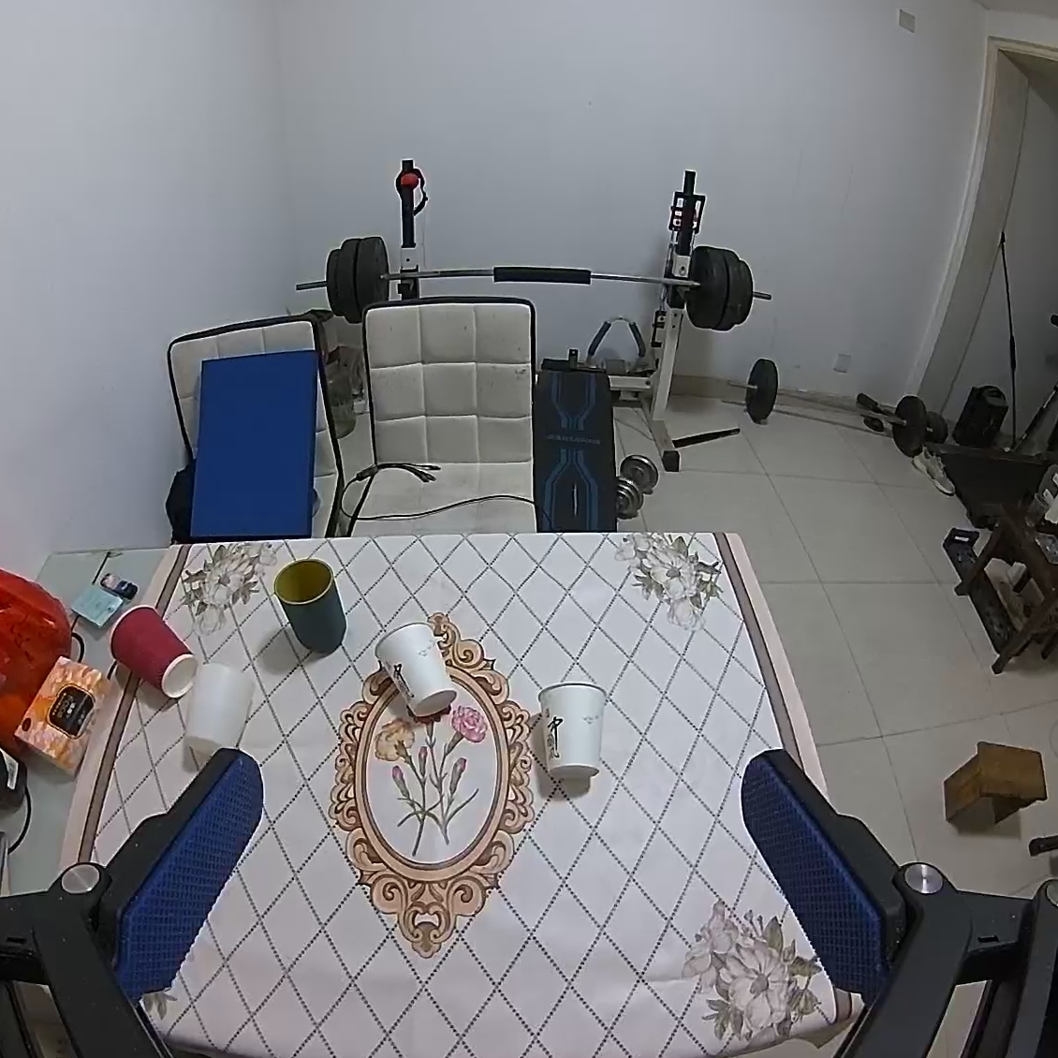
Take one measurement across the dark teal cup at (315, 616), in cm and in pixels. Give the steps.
Actual size ≈ 11.8 cm
Edges: (297, 562), (327, 652)
Size in pixels = √((327 − 297)² + (652 − 562)²) = 95 px
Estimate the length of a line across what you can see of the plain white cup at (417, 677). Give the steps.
Actual size ≈ 10.4 cm
Edges: (398, 627), (432, 714)
Size in pixels = √((432 − 398)² + (714 − 627)²) = 93 px
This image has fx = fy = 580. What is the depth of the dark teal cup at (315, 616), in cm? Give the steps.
Distance = focal length × actual size ÷ size in pixels = 580 × 11.8 ÷ 95 = 72.0 cm
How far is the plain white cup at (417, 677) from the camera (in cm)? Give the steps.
Distance = focal length × actual size ÷ size in pixels = 580 × 10.4 ÷ 93 = 64.9 cm
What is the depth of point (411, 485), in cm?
140.7
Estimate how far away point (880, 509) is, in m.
2.067
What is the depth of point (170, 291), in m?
1.139
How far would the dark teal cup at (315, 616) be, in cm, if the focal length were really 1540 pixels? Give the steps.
Distance = focal length × actual size ÷ size in pixels = 1540 × 11.8 ÷ 95 = 191.3 cm
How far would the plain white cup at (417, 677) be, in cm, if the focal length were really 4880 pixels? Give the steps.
Distance = focal length × actual size ÷ size in pixels = 4880 × 10.4 ÷ 93 = 545.7 cm
